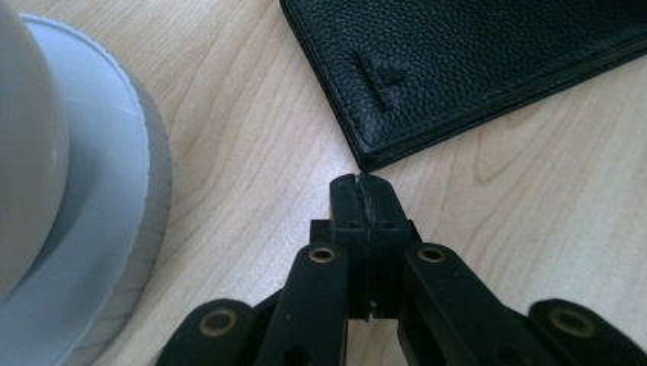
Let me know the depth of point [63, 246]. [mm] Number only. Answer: 114
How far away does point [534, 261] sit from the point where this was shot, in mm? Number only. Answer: 116
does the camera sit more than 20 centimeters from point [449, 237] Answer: No
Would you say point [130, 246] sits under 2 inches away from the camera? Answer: No
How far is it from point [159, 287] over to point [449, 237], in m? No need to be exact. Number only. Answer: 0.11
